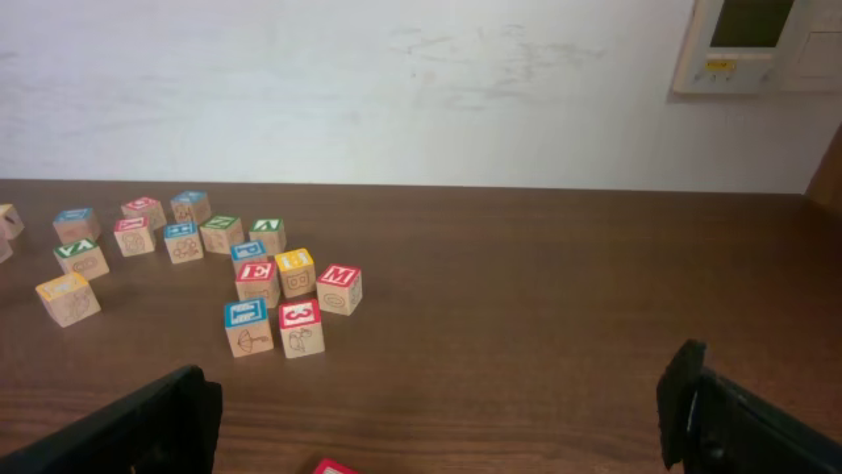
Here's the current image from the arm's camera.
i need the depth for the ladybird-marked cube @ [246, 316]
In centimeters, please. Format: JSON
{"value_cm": 32.8}
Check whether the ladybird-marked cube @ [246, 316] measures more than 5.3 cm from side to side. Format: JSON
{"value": false}
